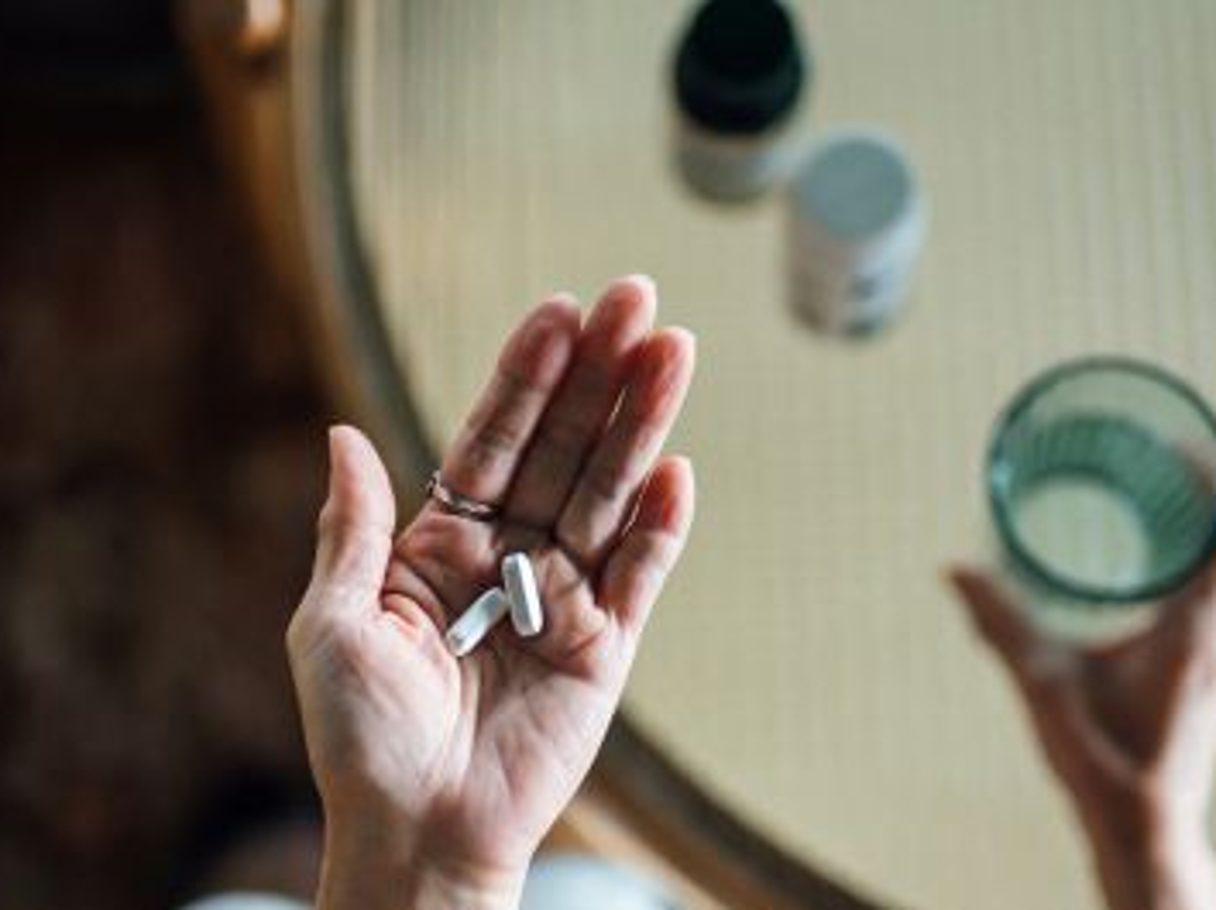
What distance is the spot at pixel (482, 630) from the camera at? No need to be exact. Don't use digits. ninety-three centimetres
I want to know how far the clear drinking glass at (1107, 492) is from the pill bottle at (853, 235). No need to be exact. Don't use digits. thirteen centimetres
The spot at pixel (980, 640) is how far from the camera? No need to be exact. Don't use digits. one hundred eight centimetres
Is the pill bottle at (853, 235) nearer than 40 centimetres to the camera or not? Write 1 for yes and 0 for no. 0
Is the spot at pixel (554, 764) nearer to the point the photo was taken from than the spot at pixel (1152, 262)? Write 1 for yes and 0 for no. 1
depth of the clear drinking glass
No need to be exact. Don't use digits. one hundred five centimetres
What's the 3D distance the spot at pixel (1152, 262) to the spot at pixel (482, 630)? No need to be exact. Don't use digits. thirty-three centimetres
